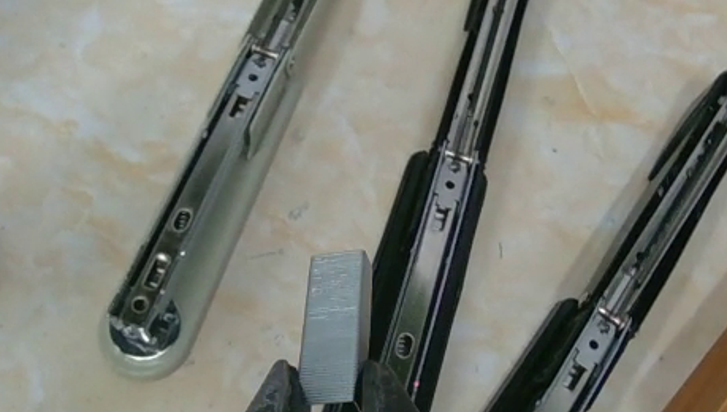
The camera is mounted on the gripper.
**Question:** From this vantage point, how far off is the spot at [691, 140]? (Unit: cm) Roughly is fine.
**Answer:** 31 cm.

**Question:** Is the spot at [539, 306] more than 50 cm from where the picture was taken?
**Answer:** Nope.

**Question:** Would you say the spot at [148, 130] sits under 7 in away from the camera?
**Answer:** Nope.

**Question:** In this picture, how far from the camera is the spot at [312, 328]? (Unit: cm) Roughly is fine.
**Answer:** 14 cm.

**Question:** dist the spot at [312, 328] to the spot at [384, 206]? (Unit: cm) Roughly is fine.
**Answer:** 17 cm.

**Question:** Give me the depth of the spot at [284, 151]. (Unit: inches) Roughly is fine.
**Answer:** 12 in.

